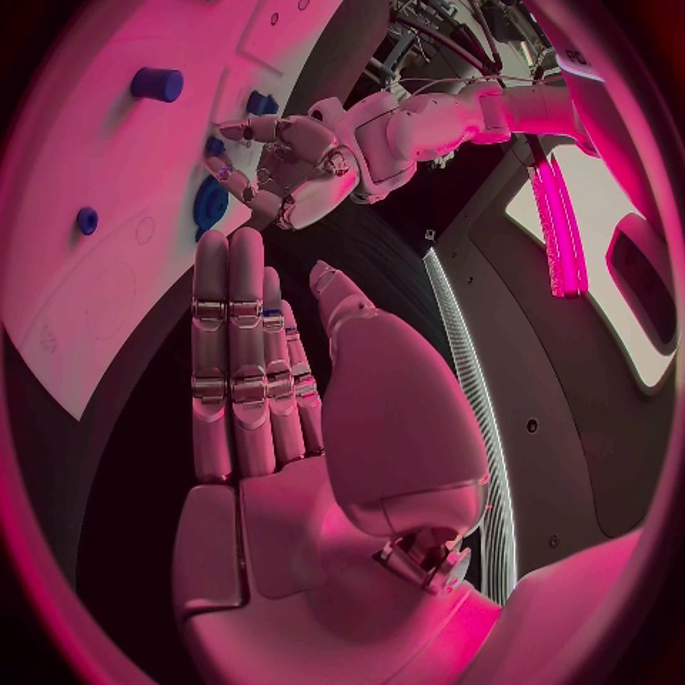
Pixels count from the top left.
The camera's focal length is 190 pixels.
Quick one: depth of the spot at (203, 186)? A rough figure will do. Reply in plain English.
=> Relative to the camera, the spot at (203, 186) sits at a depth of 147 millimetres.
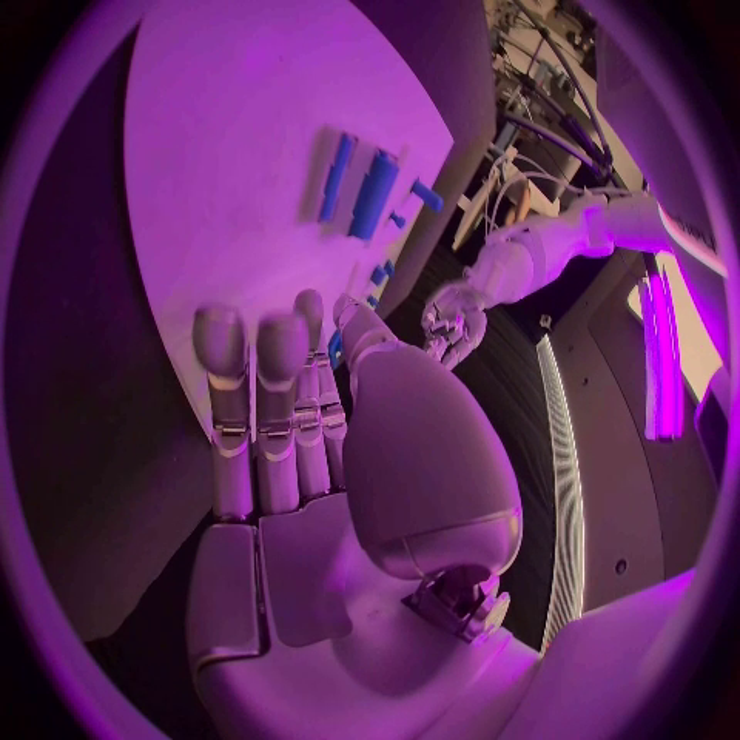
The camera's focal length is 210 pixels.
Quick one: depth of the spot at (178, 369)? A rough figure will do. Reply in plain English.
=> Relative to the camera, the spot at (178, 369) sits at a depth of 109 millimetres.
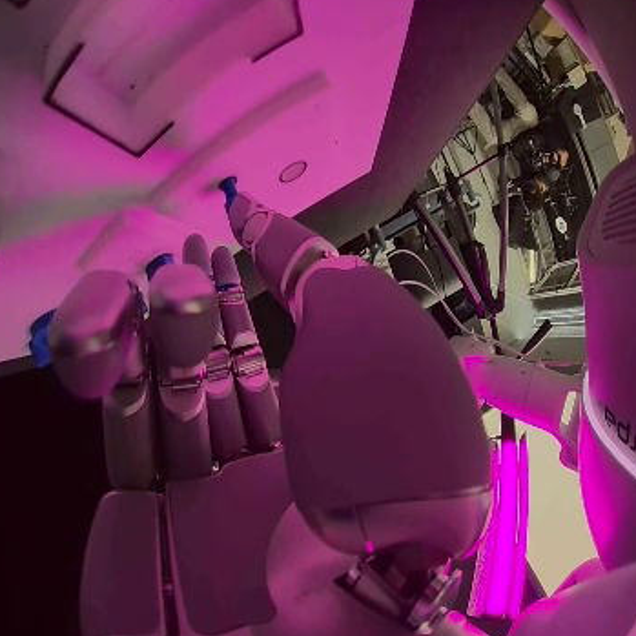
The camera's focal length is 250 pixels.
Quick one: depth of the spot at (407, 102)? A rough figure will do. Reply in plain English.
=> Relative to the camera, the spot at (407, 102) sits at a depth of 165 millimetres.
